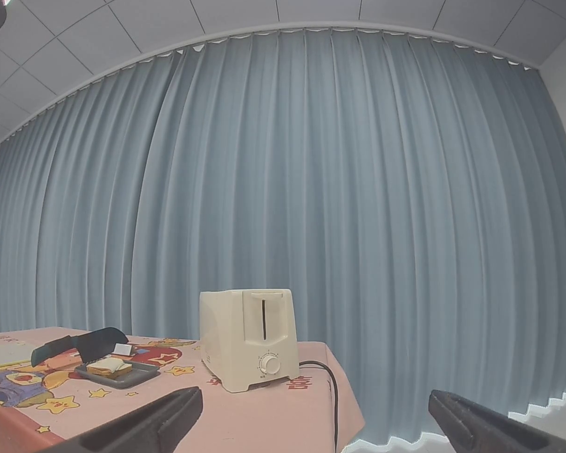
From where the picture was taken, pixel (129, 135) is about 5 ft away.
Seen from the camera, pixel (176, 263) lies at a depth of 4 ft.
The actual distance between pixel (129, 135) and pixel (176, 183) is close to 2 ft.
Along the camera's viewing axis, pixel (285, 77) is 5 ft out.
Measured from the camera, pixel (473, 131) is 4 ft away.
The camera is separated from pixel (309, 114) by 5 ft.
The depth at pixel (176, 183) is 5 ft.
